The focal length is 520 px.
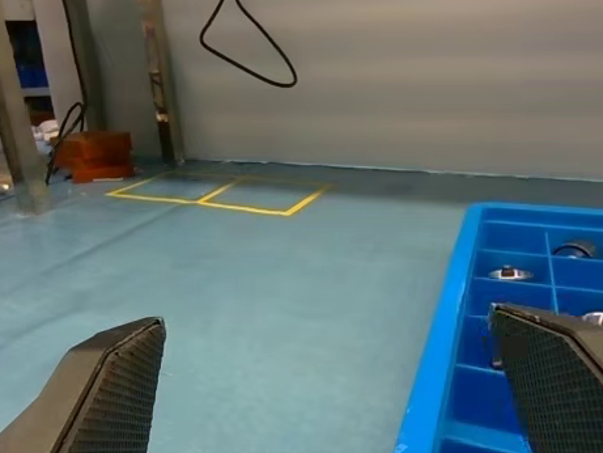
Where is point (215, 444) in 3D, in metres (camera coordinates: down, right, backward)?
(0.117, -0.046, -0.265)

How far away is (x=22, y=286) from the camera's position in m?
0.460

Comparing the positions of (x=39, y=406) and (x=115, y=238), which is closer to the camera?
(x=39, y=406)

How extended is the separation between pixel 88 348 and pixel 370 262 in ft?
1.378

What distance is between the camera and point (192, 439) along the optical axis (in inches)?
10.56

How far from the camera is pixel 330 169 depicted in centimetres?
82.5

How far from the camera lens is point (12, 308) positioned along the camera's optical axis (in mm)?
418

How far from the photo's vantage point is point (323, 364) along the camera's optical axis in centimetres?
33.4

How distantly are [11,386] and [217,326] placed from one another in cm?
14.4

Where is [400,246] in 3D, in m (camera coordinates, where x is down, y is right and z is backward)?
(0.022, 0.100, -0.522)

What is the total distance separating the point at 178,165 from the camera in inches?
34.66

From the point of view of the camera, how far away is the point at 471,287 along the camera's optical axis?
34.9 centimetres

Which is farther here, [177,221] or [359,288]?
[177,221]

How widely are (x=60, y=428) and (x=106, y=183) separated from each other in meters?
0.784

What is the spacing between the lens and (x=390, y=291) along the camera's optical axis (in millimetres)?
432

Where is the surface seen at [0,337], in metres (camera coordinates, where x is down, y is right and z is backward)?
(0.084, -0.230, -0.375)

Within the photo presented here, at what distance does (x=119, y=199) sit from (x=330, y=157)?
13.60 inches

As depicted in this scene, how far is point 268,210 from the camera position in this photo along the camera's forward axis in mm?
650

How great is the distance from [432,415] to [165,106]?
0.830 meters

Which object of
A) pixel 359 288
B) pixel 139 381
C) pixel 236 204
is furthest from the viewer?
pixel 236 204

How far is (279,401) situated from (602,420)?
0.247 meters

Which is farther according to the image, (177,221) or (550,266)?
(177,221)

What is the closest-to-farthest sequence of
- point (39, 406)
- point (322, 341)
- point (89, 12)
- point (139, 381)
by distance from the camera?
point (39, 406)
point (139, 381)
point (322, 341)
point (89, 12)
